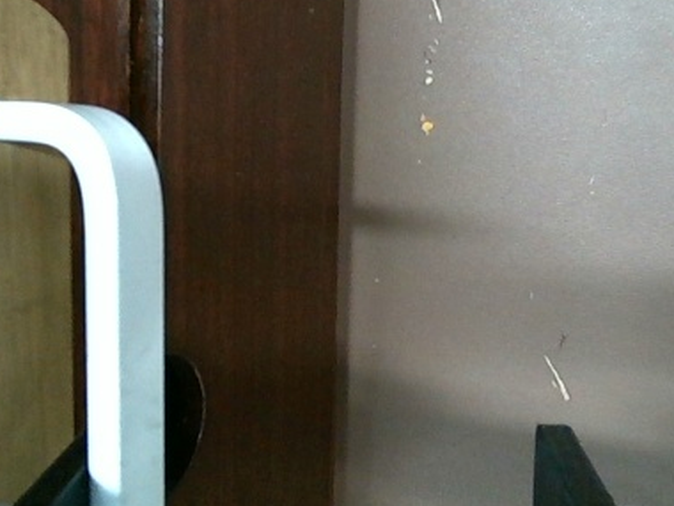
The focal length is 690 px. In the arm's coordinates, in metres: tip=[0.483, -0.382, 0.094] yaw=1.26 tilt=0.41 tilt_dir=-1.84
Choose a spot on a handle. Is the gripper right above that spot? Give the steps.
Handle: at (110, 158)
Spot straight below the gripper: (458, 319)
Error right in the image ≈ -0.018 m
Error up in the image ≈ 0.071 m
Image right, in the arm's axes = (cos(yaw), sin(yaw)) = (cos(1.26), sin(1.26)) = (0.306, 0.952)
Image up, in the arm's axes = (-sin(yaw), cos(yaw)) = (-0.952, 0.306)
Move = error right * image right + error up * image up = -0.018 * (0.306, 0.952) + 0.071 * (-0.952, 0.306) = (-0.073, 0.005) m
New position = tip + move = (0.483, -0.382) + (-0.073, 0.005) = (0.410, -0.377) m
Distance to move = sqrt((-0.073)^2 + 0.005^2) = 0.073 m
Lined up (within 0.02 m)? 0.073 >= 0.02, so no
